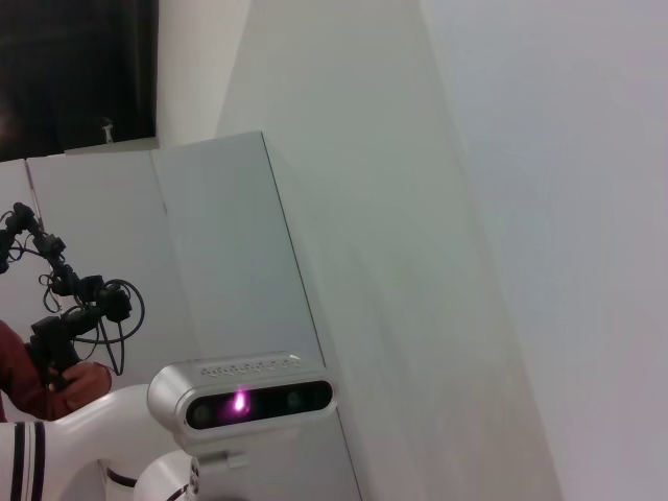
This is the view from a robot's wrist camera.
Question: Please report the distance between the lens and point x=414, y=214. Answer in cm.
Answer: Around 100.9 centimetres.

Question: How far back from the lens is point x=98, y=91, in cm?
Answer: It's about 358.7 centimetres away.

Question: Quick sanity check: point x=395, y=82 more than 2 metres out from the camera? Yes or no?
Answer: no

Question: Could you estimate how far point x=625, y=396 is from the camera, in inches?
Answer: I'd say 27.2 inches.

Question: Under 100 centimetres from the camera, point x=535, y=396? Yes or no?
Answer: yes

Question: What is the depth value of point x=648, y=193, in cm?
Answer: I'd say 58.1 centimetres.

